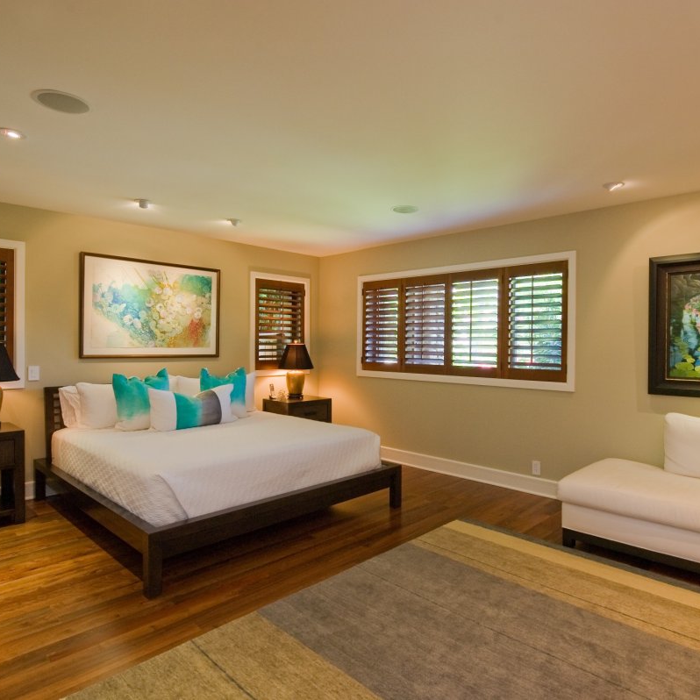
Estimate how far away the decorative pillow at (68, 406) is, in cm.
418.8
